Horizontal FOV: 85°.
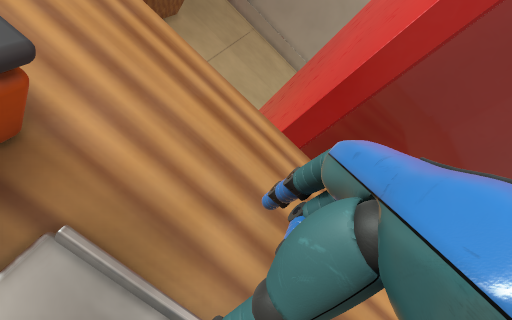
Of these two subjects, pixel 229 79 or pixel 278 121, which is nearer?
pixel 278 121

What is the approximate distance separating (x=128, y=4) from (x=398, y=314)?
333 mm

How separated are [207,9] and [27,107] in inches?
88.05

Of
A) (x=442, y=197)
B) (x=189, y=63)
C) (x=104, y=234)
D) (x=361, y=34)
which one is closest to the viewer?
(x=442, y=197)

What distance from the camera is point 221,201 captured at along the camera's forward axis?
0.229m

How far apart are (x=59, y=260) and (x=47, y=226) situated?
0.086ft

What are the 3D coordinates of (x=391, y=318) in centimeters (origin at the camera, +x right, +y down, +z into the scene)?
(14.1, 16.5, 29.2)

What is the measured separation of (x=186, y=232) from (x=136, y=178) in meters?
0.051

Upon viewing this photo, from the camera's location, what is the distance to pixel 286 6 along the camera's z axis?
2329 millimetres

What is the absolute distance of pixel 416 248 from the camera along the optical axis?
60 mm

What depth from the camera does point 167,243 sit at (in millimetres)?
183

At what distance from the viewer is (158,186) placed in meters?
0.200

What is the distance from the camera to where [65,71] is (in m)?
0.200

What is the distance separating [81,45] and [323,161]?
0.212 metres

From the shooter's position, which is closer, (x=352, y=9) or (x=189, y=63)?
(x=189, y=63)

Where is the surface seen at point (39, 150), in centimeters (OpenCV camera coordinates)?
(-12.6, -0.6, 16.3)

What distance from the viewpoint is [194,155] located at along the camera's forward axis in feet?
0.774

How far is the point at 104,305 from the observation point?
0.133 m

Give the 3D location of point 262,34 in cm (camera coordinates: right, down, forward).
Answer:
(5.8, -111.8, 249.8)

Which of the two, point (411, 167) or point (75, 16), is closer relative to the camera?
point (411, 167)

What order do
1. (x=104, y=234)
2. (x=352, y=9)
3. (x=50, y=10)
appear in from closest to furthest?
(x=104, y=234)
(x=50, y=10)
(x=352, y=9)

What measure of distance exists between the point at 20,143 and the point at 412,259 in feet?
0.644

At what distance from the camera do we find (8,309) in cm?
11.3
